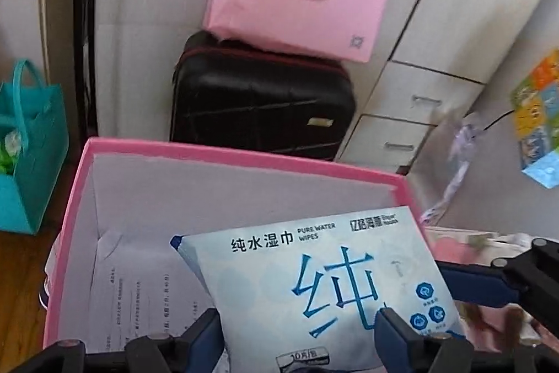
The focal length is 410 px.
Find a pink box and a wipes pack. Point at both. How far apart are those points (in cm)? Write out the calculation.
Pink box: at (73, 223), depth ~ 18.2 cm
Wipes pack: at (321, 300), depth ~ 16.2 cm
Offset across the image ~ 12.3 cm
Depth offset = 18.2 - 16.2 = 2.0 cm
Distance = sqrt(offset across the image**2 + depth offset**2) = sqrt(12.3**2 + 2.0**2) = 12.5 cm
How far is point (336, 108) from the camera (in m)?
0.776
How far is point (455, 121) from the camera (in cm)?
113.3
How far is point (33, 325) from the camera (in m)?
0.804
